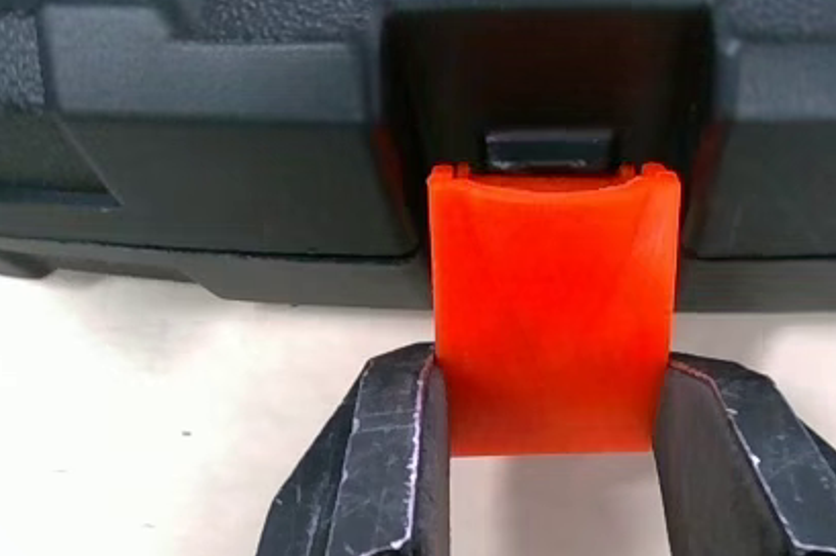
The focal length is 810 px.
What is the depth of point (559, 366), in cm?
9.3
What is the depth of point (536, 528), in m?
0.125
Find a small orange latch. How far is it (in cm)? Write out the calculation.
Location: (552, 266)
Opposite edges: (437, 310), (672, 308)
Apparent span = √((672 - 437)² + (310 - 308)²) = 235 px
True span ≈ 2.6 cm
Distance = focal length · true span / apparent span = 810 · 2.6 / 235 = 9.0 cm
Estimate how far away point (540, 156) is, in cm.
9.3
